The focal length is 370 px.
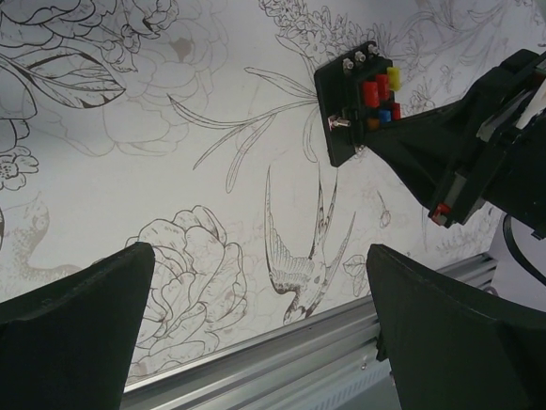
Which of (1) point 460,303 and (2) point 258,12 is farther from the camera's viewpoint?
(2) point 258,12

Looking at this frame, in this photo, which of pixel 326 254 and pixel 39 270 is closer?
pixel 39 270

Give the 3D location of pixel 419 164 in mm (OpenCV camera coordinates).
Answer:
(104, -29, 264)

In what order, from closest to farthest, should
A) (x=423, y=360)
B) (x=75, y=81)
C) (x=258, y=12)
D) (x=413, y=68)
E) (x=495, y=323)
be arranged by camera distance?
(x=495, y=323)
(x=423, y=360)
(x=75, y=81)
(x=258, y=12)
(x=413, y=68)

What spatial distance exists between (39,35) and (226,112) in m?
0.108

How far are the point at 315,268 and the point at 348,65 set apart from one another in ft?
0.603

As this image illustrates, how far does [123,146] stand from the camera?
202 mm

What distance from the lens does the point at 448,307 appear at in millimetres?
85

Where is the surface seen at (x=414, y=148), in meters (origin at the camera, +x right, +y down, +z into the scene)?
(0.102, -0.041, 0.267)

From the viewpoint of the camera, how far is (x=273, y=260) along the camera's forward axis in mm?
313

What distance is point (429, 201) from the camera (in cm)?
26.6

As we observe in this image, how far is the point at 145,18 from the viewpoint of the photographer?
189mm

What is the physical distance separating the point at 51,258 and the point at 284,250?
17.9cm

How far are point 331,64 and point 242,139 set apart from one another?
0.094 m

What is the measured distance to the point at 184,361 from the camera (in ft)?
0.931

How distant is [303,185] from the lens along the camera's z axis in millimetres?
307

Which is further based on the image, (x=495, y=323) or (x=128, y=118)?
(x=128, y=118)

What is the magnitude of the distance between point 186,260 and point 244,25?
0.517 feet

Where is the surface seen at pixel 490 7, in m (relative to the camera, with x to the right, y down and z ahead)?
(0.242, -0.220, 0.414)

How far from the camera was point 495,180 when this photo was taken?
21.4 centimetres

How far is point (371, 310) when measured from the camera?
456 millimetres

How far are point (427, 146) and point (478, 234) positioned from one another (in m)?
0.452

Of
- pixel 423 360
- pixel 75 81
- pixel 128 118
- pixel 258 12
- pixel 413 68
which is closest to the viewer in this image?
pixel 423 360
